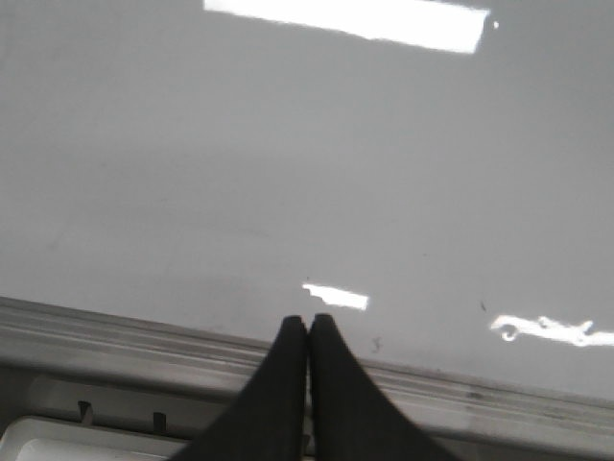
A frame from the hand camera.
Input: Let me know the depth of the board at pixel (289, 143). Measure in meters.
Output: In camera coordinates, the board at pixel (289, 143) has a depth of 0.162 meters.
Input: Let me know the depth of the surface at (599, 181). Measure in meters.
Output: In camera coordinates, the surface at (599, 181) has a depth of 0.170 meters.
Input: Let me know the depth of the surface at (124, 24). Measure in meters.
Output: In camera coordinates, the surface at (124, 24) has a depth of 0.160 meters.
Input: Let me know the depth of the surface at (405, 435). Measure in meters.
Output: In camera coordinates, the surface at (405, 435) has a depth of 0.066 meters.
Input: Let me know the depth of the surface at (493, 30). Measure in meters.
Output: In camera coordinates, the surface at (493, 30) has a depth of 0.169 meters.
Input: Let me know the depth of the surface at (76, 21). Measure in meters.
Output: In camera coordinates, the surface at (76, 21) has a depth of 0.159 meters.
